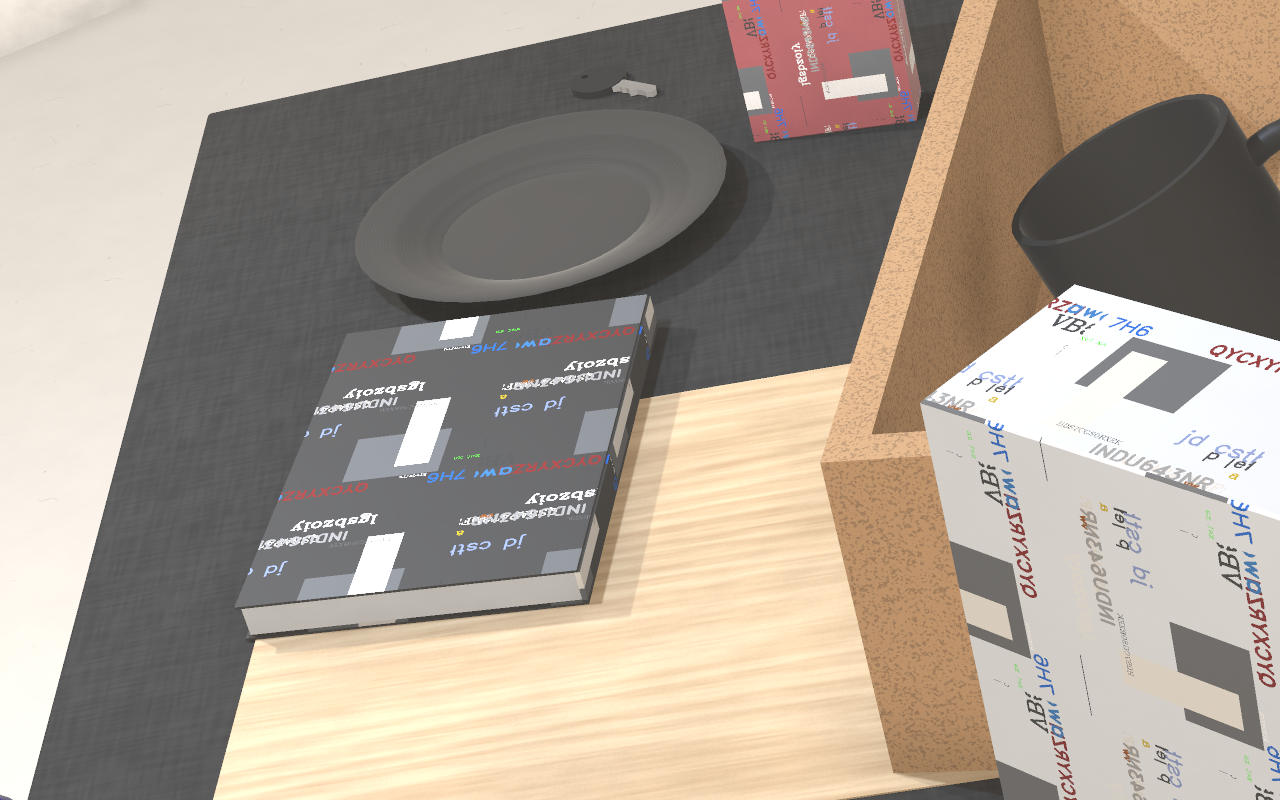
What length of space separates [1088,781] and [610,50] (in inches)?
31.38

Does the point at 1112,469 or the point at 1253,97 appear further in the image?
the point at 1253,97

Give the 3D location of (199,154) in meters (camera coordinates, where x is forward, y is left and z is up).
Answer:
(1.473, 0.218, 0.122)

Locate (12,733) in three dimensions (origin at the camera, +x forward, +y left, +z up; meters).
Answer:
(2.315, 0.488, -0.259)

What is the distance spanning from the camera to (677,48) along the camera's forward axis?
1450mm

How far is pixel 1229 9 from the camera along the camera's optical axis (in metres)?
1.194

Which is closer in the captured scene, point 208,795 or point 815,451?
point 208,795

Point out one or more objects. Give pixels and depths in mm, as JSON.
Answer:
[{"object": "book", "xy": [455, 471], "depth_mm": 1132}]

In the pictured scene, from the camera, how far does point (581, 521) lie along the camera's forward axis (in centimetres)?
108.2

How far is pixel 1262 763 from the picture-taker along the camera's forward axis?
0.671 meters

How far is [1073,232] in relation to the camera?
1066mm

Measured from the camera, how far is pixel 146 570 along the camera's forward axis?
45.38 inches

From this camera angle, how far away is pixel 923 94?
4.420 ft

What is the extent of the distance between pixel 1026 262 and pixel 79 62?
2468 millimetres

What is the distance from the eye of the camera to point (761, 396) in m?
1.157

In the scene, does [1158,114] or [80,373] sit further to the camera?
[80,373]

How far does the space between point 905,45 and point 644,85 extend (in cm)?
15.1

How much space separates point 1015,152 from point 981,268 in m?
0.093
